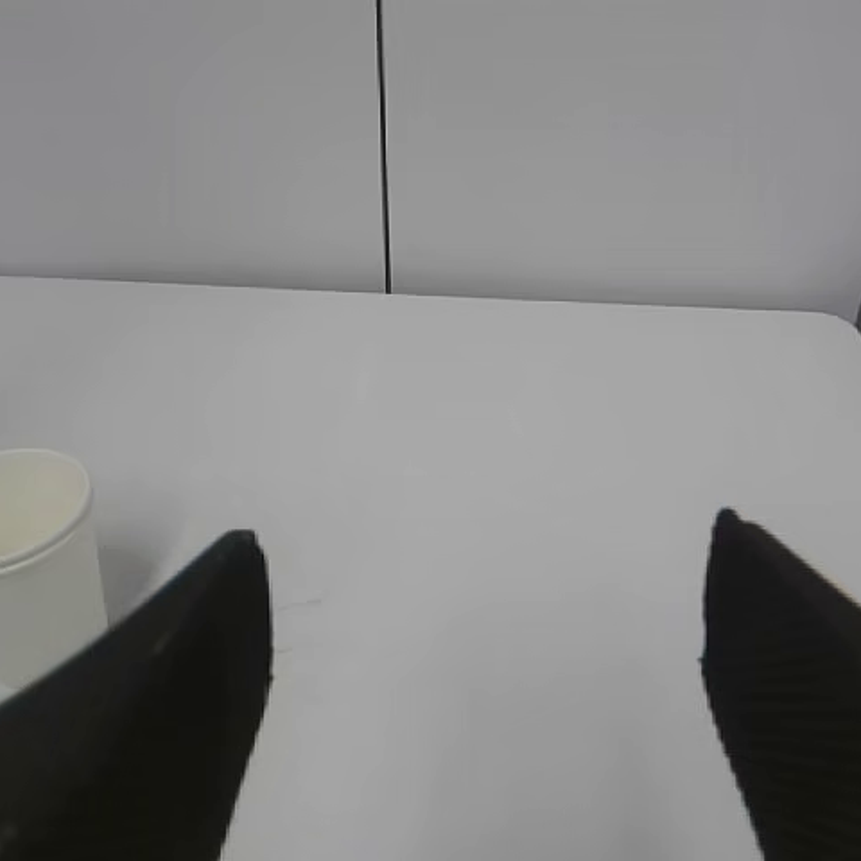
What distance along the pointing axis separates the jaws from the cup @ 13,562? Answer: Approx. 194 millimeters.
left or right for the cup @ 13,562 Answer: Left.
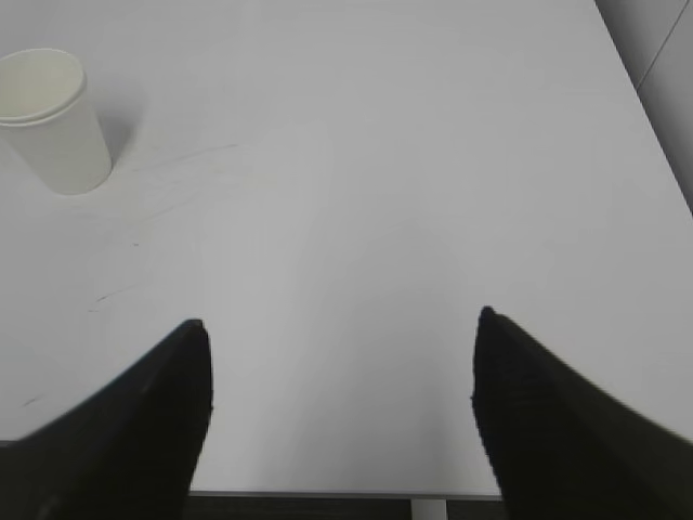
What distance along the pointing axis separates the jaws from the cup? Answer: Approx. 256 millimeters.
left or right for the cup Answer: Left.
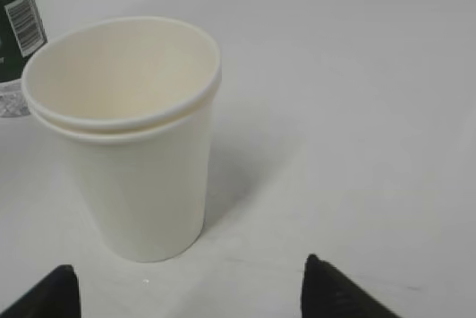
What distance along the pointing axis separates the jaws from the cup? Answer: Approx. 42 millimeters.
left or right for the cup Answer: Left.
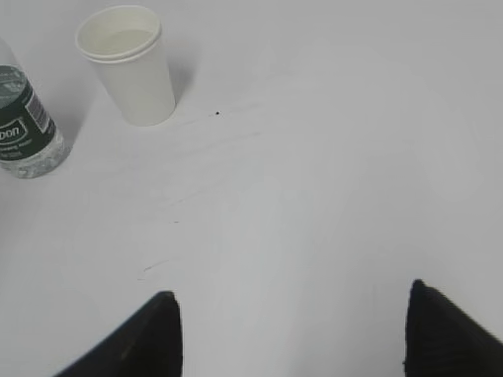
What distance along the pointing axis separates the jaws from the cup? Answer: Approx. 324 millimeters.
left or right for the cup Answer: Left.
